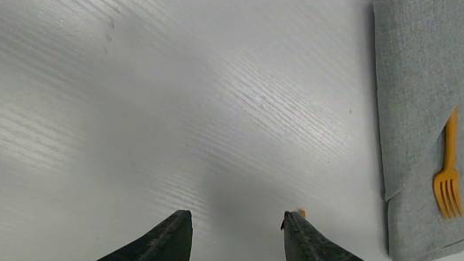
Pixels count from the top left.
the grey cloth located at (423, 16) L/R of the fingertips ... right
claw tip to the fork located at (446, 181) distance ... 25.6 cm
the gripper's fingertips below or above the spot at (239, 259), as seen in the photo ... above
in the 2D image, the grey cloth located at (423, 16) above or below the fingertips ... above
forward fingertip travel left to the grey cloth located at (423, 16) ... 14.6 cm
